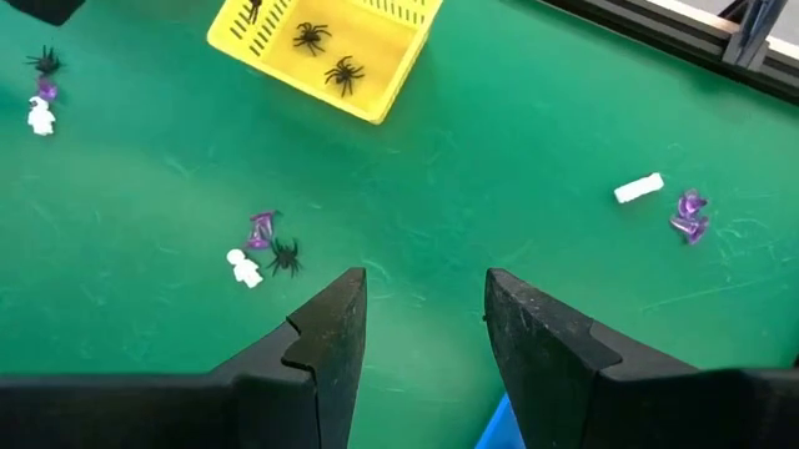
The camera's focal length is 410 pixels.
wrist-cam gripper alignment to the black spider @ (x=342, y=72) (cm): left by 5.7, up by 5.3
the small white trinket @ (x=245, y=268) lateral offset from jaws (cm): left by 13.8
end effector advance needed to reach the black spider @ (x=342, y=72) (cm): 27.0
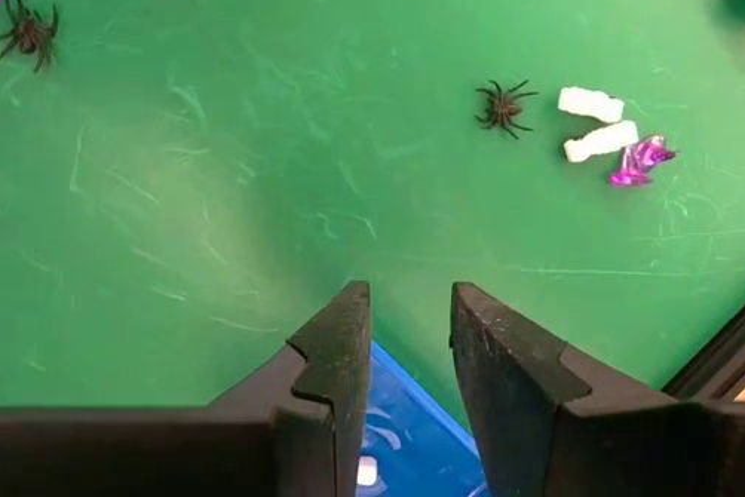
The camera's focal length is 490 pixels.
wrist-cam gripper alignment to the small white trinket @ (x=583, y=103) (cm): right by 9.5, up by 2.8
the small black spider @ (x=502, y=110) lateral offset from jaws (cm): right by 5.5
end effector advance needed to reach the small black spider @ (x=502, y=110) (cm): 16.1
